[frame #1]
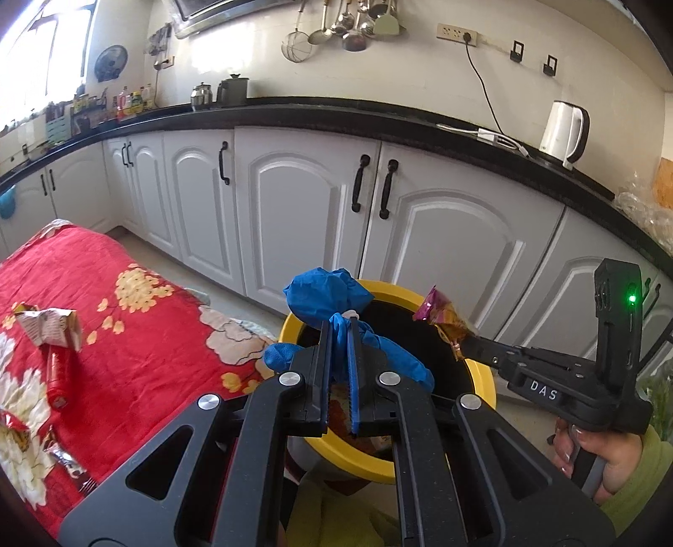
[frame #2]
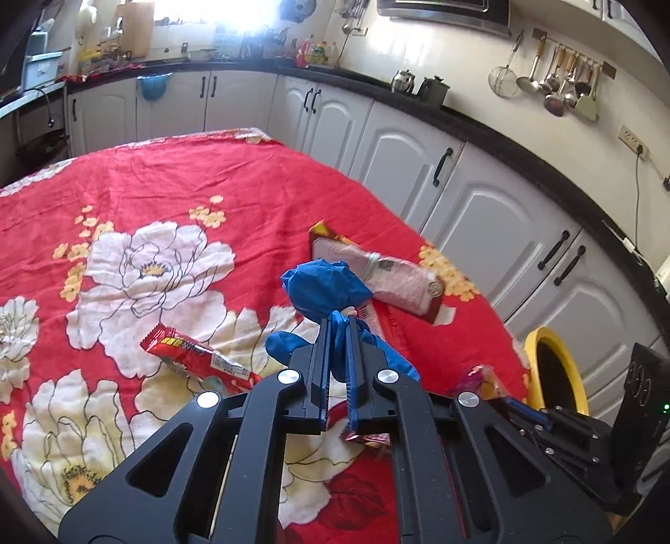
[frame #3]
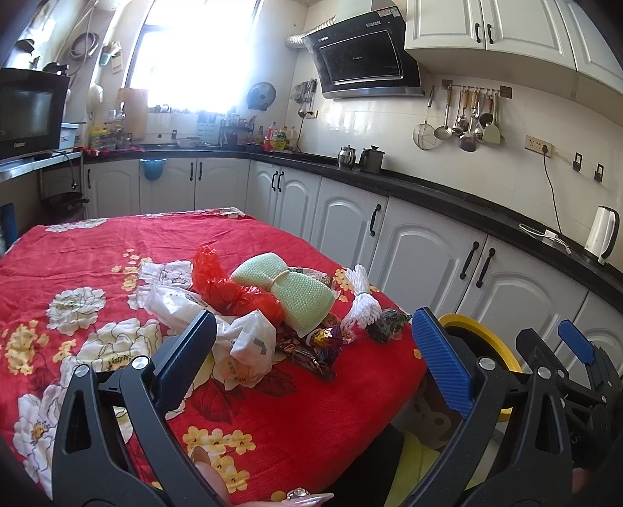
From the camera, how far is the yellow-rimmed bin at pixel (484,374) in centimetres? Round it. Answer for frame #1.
28

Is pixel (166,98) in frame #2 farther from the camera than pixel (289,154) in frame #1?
Yes

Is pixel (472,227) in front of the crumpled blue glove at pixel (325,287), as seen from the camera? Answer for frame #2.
No

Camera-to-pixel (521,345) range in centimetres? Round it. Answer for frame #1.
53

